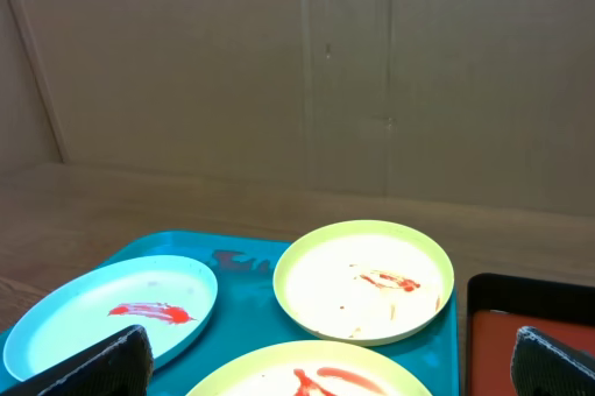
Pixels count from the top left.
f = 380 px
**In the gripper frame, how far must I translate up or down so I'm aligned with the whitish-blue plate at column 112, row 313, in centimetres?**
down: 19.2

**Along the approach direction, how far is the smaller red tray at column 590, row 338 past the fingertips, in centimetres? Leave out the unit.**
18.4

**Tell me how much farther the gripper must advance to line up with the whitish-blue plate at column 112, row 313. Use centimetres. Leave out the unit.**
23.6

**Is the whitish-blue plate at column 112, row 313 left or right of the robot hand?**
left

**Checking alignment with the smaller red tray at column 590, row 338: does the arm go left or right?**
right

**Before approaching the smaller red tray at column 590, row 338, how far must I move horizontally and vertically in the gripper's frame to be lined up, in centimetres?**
right: 23.0, down: 17.1

